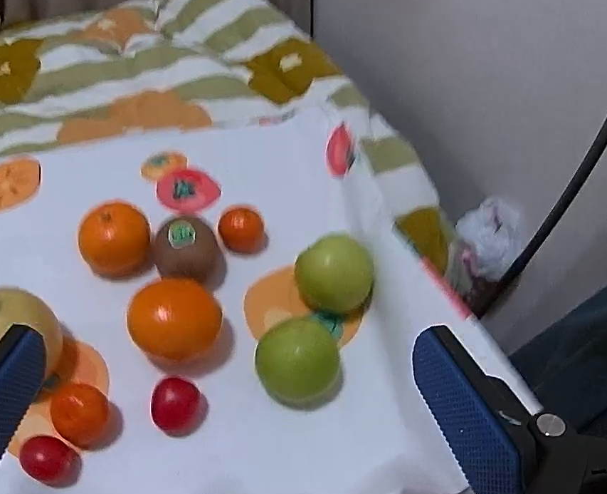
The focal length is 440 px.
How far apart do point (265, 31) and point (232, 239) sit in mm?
820

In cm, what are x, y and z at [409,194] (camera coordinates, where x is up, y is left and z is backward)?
(7.6, -16.4, -65.4)

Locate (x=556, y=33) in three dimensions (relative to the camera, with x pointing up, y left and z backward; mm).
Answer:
(327, -435, -570)

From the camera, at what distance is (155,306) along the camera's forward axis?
10.09 inches

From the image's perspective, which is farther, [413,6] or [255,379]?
[413,6]

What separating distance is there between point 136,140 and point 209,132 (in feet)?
0.26

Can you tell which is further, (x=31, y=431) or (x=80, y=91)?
(x=80, y=91)

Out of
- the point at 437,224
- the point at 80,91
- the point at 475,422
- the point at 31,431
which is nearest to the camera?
the point at 475,422

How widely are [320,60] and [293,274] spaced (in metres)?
0.68

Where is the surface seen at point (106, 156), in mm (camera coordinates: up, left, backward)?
(93, 204, -415)

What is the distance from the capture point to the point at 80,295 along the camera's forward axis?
1.007 feet

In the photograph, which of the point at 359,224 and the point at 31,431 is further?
the point at 359,224

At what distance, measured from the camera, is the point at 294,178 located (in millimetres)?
419

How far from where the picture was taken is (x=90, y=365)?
0.27 meters

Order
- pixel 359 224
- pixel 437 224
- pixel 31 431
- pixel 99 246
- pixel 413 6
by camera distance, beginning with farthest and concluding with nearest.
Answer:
pixel 413 6, pixel 437 224, pixel 359 224, pixel 99 246, pixel 31 431

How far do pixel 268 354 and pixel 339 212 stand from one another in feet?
0.56

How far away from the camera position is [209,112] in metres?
0.76

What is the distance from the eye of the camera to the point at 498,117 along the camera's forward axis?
76.4cm

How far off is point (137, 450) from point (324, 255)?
18.0cm

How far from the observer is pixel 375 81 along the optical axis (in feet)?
3.79

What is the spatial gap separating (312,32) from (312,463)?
1497 millimetres

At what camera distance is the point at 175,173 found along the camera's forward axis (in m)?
0.41

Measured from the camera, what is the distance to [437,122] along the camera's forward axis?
95.2 centimetres
